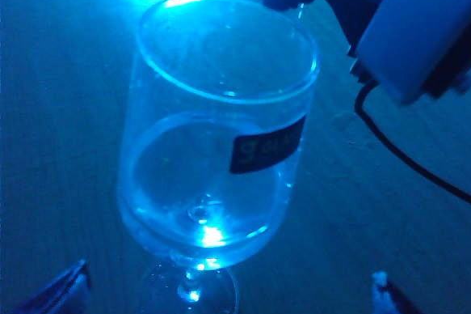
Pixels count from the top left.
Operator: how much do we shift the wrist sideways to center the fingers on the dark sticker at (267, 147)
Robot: Right by 0.9 centimetres
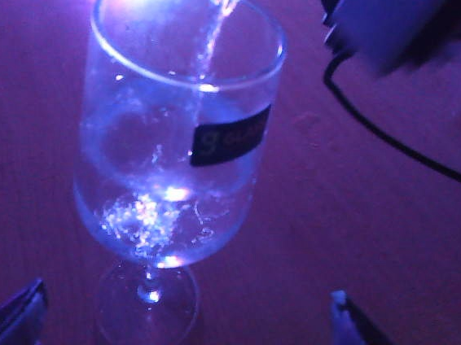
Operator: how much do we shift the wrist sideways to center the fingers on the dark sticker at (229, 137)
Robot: Right by 1.1 centimetres
